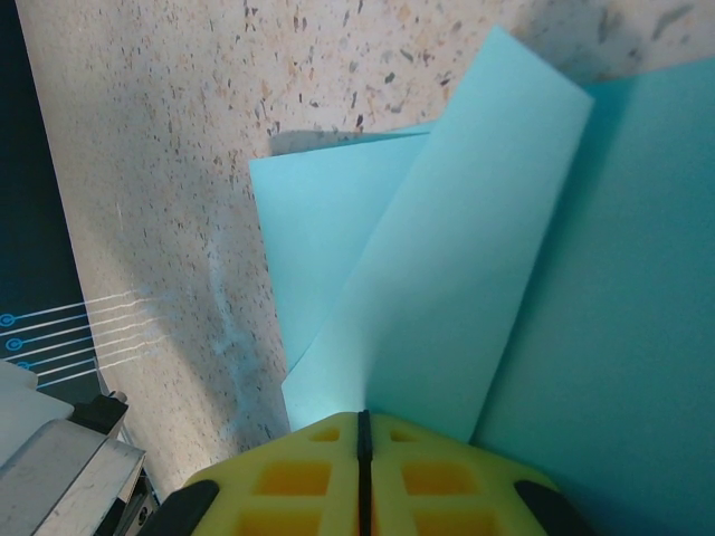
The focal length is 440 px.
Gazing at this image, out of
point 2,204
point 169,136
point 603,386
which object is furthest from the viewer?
point 2,204

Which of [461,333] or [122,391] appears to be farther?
[122,391]

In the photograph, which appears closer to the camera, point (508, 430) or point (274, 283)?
point (508, 430)

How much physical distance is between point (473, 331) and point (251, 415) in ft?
0.39

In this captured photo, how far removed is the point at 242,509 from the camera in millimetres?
56

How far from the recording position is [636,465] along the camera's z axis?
0.180 ft

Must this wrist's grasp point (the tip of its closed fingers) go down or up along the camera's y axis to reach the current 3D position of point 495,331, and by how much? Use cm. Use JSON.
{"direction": "up", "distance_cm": 2.6}

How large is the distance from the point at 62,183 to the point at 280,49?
51.1 centimetres

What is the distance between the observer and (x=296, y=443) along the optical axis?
74 millimetres

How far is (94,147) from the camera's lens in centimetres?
29.4

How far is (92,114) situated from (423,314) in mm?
291

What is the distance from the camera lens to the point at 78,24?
0.813ft

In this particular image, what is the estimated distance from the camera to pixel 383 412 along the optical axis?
9.0 centimetres

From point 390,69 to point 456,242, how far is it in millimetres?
31

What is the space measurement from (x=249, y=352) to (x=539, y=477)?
0.11 meters

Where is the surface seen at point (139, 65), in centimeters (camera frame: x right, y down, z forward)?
(-9.1, -8.5, 17.8)

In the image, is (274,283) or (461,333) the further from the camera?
(274,283)

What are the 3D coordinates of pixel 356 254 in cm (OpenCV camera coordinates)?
(0.0, -0.4, 8.9)

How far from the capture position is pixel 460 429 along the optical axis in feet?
0.25

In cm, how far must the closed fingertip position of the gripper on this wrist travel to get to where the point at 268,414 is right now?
6.7

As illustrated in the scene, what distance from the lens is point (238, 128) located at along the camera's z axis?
0.12 meters

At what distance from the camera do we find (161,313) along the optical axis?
0.24 metres

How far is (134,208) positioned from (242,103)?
0.15m

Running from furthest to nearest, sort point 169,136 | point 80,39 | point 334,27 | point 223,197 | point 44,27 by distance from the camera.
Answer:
point 44,27, point 80,39, point 169,136, point 223,197, point 334,27

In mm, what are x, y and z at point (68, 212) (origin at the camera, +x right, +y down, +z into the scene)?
(-339, -70, 506)

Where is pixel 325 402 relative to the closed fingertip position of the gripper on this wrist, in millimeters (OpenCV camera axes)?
(-10, -3, 14)

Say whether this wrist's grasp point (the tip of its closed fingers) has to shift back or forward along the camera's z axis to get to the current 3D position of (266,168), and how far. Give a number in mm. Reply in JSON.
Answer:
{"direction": "forward", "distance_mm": 19}
